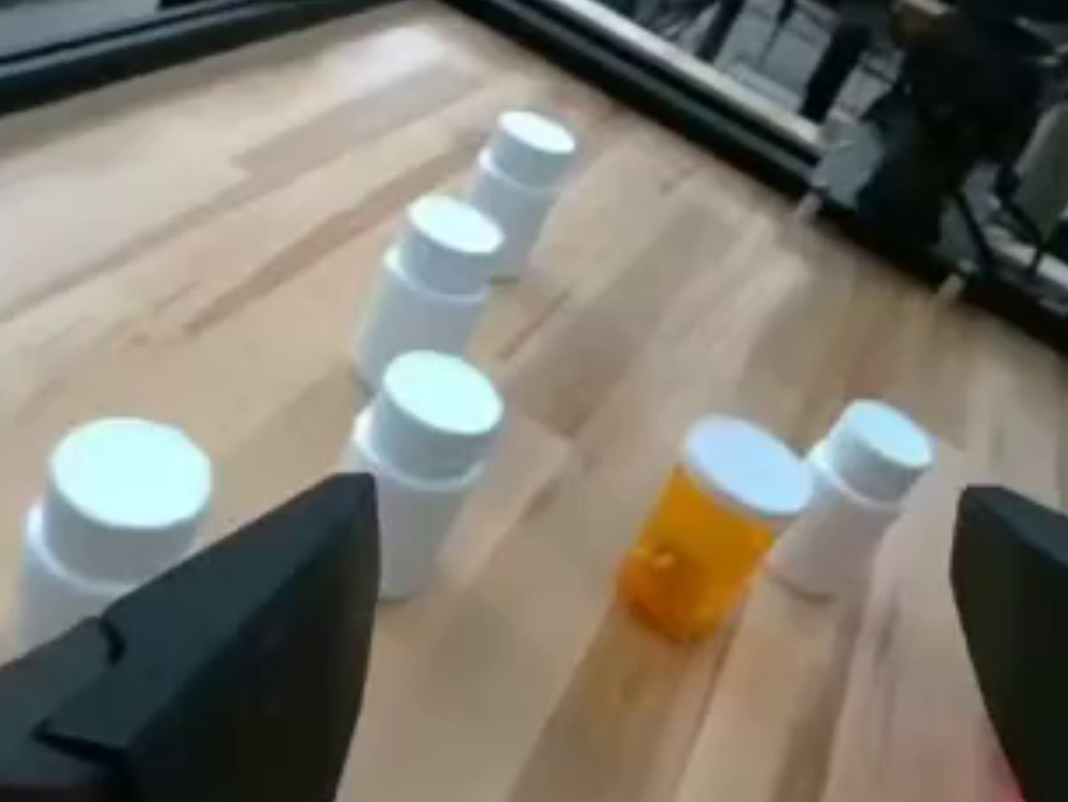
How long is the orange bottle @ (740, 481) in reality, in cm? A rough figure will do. 8 cm
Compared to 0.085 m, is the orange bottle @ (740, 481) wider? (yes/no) No
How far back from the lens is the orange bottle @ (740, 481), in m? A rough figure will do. 0.36 m
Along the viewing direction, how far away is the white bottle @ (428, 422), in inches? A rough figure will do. 12 in
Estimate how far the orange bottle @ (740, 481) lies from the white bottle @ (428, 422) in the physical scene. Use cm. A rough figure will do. 11 cm
